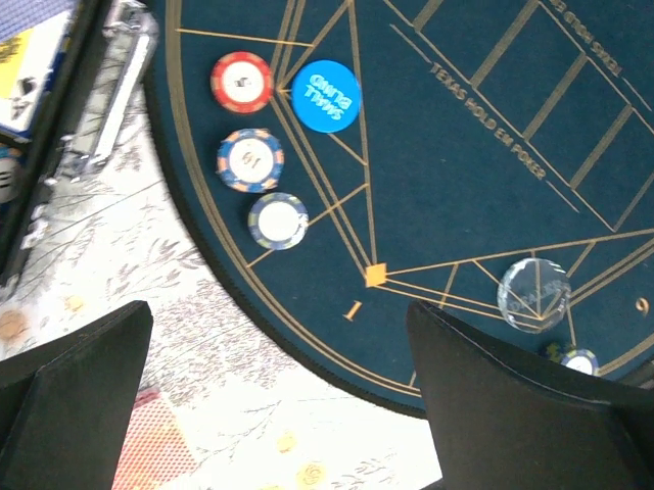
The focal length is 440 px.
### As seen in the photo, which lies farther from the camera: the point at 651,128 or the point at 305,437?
point at 651,128

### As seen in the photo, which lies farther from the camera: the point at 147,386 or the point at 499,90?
point at 499,90

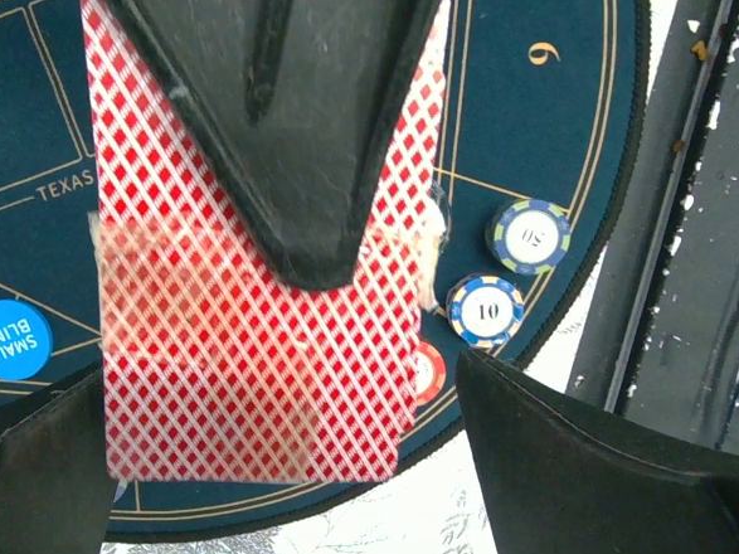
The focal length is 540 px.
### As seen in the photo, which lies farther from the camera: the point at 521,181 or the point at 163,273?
point at 521,181

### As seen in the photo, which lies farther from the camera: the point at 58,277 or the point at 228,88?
point at 58,277

